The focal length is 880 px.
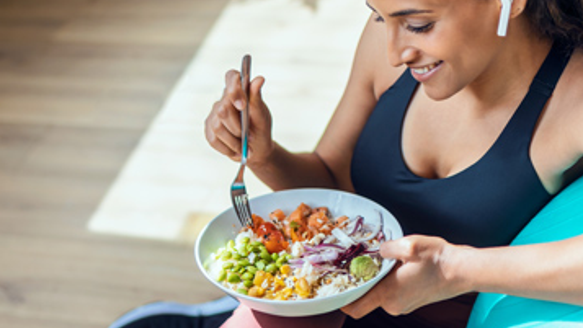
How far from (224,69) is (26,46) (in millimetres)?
804

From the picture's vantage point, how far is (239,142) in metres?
1.44

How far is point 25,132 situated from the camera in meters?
2.73

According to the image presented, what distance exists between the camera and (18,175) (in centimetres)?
253

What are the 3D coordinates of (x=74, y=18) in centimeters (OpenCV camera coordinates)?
(-84, -56, 341)

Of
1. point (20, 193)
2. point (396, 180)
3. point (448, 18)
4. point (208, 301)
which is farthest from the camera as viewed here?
point (20, 193)

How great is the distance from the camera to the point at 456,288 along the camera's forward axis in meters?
1.21

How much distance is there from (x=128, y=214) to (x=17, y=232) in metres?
0.29

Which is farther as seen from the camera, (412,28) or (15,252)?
(15,252)

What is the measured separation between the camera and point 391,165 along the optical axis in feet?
4.74

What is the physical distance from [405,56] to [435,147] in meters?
0.23

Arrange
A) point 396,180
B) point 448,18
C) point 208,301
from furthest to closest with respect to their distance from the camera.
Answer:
point 208,301, point 396,180, point 448,18

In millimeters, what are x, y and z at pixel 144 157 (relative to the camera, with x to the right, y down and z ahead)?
(-431, -19, 2565)

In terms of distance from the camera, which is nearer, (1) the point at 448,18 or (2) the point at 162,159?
(1) the point at 448,18

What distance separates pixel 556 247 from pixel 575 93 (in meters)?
0.24

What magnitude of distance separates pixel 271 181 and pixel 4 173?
1281mm

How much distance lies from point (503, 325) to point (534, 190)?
0.74 feet

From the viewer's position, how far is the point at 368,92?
1.55m

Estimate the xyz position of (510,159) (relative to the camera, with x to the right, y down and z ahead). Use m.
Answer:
(0.32, -0.01, 1.31)

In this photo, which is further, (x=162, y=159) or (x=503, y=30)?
(x=162, y=159)

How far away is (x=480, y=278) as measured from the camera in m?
1.18

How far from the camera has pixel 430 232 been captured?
1.42m

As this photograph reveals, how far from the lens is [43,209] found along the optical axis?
7.81 feet
